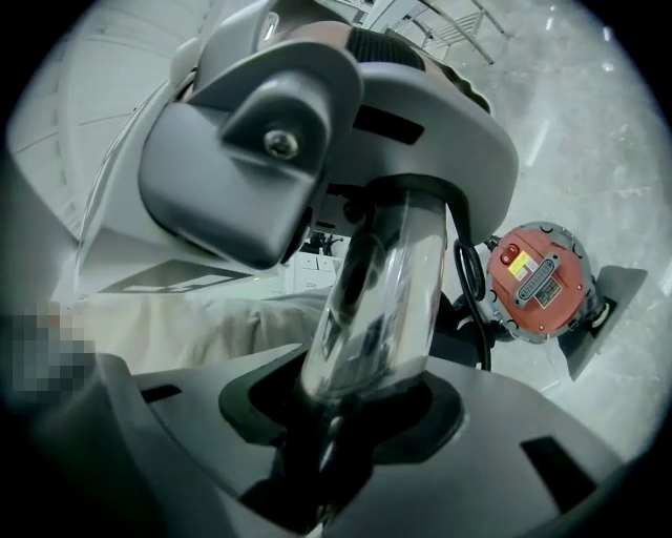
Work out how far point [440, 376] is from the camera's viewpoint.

approx. 63 mm

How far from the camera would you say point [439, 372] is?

approx. 65 mm

